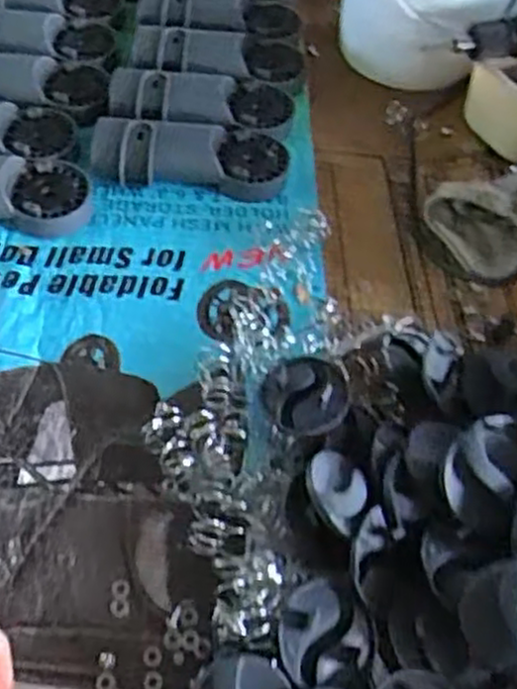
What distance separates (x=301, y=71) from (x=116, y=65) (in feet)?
0.578

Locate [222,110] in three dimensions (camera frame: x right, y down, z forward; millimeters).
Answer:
(-31, -204, 632)

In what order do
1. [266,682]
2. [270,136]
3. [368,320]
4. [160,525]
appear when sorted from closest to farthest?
[266,682]
[160,525]
[368,320]
[270,136]

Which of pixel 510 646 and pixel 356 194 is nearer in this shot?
pixel 510 646

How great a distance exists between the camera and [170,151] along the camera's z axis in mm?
594

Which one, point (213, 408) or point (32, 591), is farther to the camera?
point (213, 408)

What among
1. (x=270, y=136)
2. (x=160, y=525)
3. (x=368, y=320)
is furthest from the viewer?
(x=270, y=136)

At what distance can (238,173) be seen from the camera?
60.7 cm

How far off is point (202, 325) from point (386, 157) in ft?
0.821

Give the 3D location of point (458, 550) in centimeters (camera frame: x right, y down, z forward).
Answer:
(11.3, 11.7, 45.0)

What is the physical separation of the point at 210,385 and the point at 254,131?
0.249 meters

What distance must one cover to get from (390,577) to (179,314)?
227mm

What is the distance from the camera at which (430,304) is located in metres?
0.587

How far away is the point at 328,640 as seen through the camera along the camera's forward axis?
0.435 metres

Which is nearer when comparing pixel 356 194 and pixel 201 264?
pixel 201 264

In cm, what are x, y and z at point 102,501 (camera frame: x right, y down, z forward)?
(-9.8, 9.7, 47.3)

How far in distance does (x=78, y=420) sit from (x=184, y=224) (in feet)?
0.624

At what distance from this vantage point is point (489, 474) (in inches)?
17.46

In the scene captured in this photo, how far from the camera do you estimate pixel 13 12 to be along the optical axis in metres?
0.679

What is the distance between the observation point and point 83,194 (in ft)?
1.902

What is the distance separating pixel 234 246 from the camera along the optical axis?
592 mm

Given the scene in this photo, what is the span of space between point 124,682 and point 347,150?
0.459 m

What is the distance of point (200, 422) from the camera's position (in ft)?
1.600
